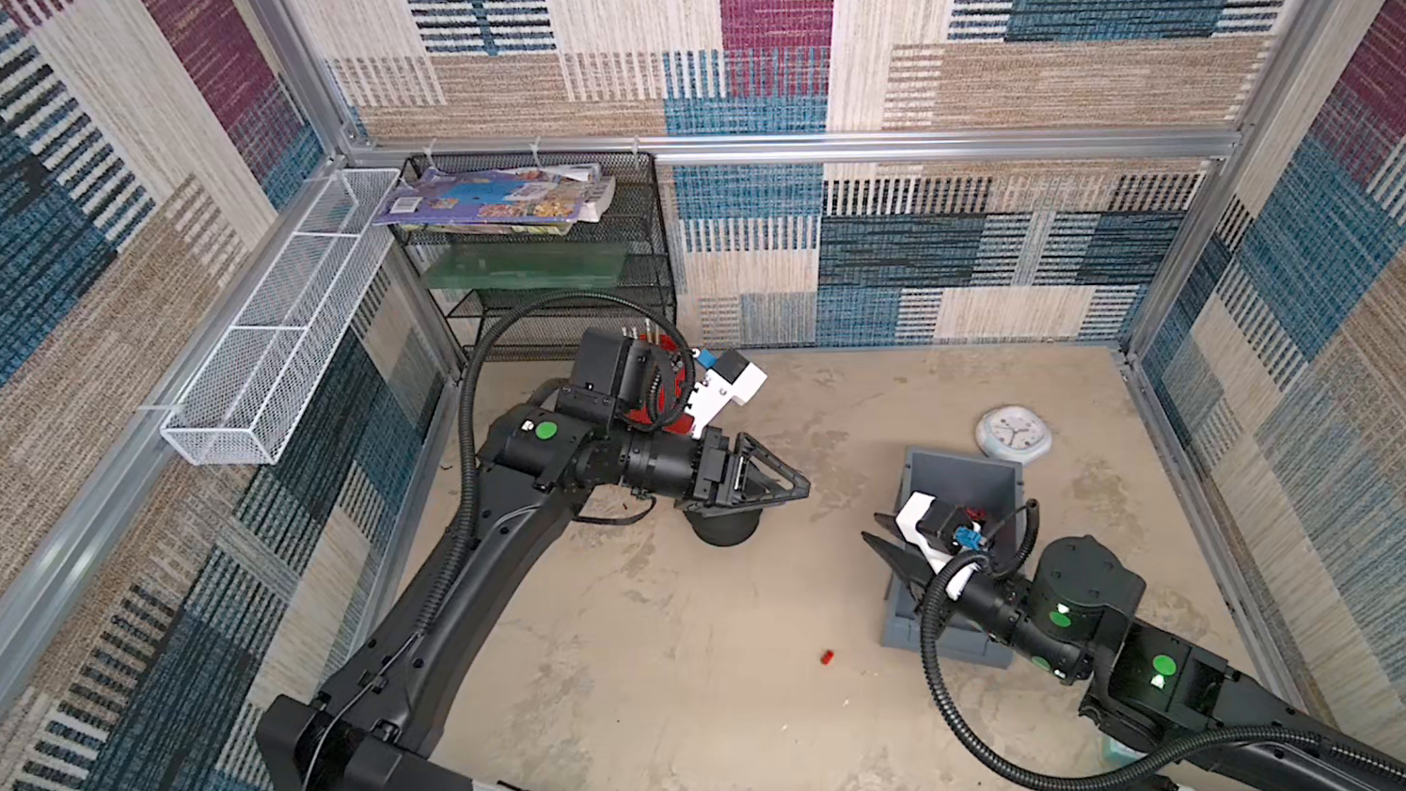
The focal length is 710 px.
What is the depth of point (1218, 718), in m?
0.492
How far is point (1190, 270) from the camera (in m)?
1.112
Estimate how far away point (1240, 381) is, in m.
1.008
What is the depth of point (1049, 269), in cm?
116.3
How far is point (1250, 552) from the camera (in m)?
1.001
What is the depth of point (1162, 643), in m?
0.533
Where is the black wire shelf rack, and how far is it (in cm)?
(494, 251), 105.0 cm
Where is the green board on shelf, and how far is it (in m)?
(481, 265), 1.000 m
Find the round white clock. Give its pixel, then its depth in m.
(1022, 434), 1.086 m
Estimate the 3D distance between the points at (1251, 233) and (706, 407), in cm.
82.9
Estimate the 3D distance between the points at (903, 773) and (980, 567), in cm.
35.4
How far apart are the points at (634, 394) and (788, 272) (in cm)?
61.2
